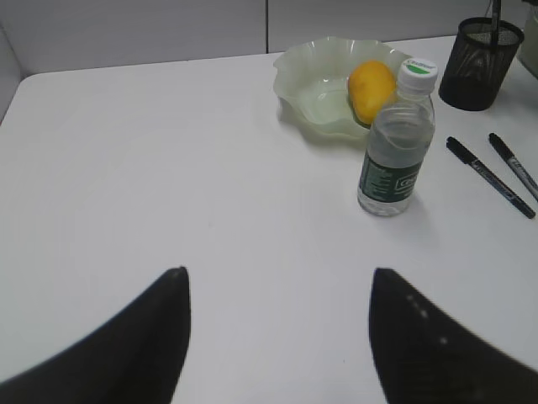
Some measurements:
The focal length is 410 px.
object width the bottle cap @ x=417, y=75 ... 3cm
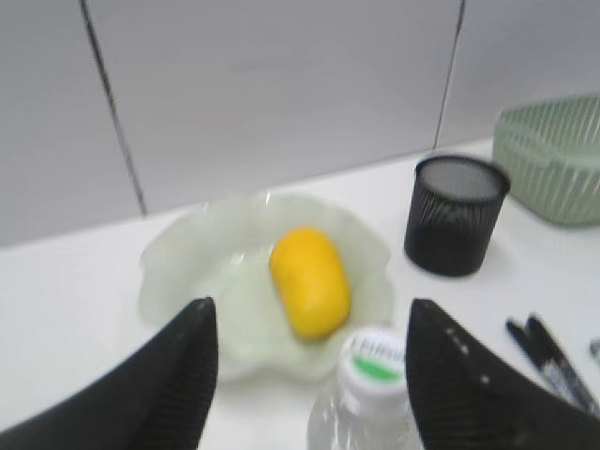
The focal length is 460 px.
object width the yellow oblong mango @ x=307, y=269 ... 6cm
